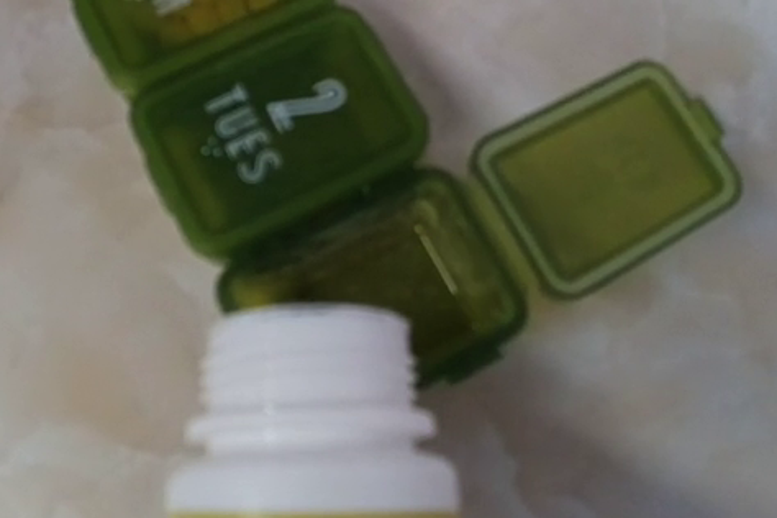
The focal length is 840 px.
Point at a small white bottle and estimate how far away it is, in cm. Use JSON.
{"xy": [310, 428], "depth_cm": 8.4}
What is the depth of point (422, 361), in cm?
11.4
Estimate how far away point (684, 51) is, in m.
0.157
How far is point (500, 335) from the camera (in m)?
0.116
